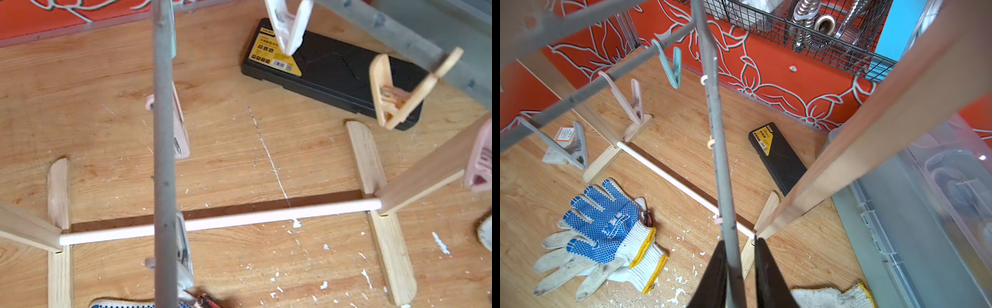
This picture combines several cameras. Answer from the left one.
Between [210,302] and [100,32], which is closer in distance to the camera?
[210,302]

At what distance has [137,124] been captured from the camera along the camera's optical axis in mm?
479

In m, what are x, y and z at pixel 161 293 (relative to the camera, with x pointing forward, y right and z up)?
(0.085, -0.023, -0.036)

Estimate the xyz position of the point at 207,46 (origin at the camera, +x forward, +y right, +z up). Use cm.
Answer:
(54.3, -6.8, 16.4)

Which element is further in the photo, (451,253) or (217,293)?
(451,253)

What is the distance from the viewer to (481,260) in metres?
0.483

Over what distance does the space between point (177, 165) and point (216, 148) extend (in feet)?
0.201

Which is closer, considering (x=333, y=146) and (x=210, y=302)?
(x=210, y=302)

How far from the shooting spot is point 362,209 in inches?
18.17

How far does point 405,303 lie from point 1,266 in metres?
0.513

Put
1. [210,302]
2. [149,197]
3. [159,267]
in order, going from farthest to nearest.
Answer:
[149,197]
[210,302]
[159,267]

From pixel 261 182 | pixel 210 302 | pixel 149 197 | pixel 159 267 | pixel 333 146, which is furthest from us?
pixel 333 146

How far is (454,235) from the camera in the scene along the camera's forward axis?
19.30 inches

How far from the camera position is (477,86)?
0.662ft

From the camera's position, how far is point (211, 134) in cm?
49.1

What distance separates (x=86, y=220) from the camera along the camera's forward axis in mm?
420

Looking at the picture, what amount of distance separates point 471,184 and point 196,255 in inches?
11.39

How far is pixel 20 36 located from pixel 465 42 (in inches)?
26.46

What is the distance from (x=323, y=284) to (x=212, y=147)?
0.221 meters

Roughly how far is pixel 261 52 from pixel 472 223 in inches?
13.47

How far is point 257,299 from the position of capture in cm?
42.3

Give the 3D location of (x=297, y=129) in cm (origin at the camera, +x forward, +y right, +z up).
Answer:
(51.3, 6.7, 3.3)

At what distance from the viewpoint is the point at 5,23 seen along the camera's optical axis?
48.8cm
